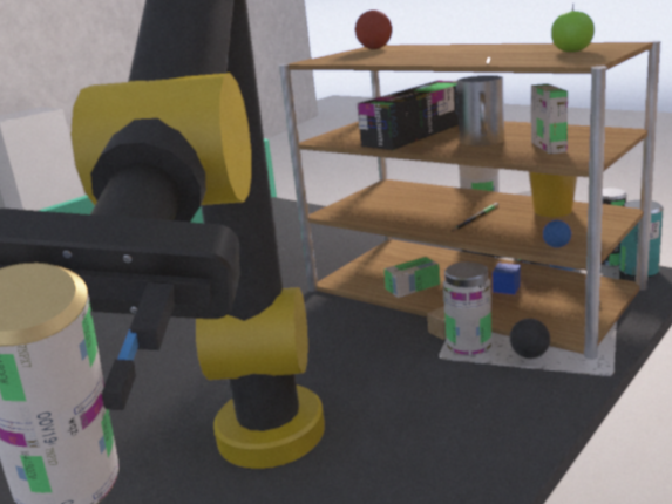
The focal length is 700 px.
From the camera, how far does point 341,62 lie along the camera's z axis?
1.077 metres

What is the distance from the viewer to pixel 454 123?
116.9 centimetres

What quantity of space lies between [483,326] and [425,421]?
178mm

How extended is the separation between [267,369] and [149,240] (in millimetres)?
406

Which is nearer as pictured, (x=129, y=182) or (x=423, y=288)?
(x=129, y=182)

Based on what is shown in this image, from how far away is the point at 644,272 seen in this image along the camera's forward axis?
43.74 inches

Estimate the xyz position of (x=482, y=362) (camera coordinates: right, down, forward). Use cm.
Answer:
(20.8, 15.7, 98.1)

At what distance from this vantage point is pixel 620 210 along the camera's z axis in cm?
108.7

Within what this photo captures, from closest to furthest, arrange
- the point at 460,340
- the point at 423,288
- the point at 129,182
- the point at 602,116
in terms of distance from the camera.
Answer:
the point at 129,182 → the point at 602,116 → the point at 460,340 → the point at 423,288

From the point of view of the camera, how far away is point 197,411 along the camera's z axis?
955mm

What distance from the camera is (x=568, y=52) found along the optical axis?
0.959m

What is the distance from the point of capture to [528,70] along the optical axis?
0.869m

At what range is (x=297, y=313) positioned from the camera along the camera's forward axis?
808mm

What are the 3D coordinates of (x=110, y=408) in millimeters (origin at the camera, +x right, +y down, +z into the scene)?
(-112, 78, 361)

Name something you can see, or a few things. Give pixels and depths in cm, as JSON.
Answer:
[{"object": "jar", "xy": [467, 308], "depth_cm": 96.3}, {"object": "can", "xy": [40, 386], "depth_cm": 31.7}, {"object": "ball", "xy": [373, 29], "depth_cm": 116.2}, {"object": "cube", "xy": [506, 278], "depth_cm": 113.8}]

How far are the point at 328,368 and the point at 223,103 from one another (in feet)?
1.870

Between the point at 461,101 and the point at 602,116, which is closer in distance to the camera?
the point at 602,116

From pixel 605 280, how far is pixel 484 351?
0.303 m
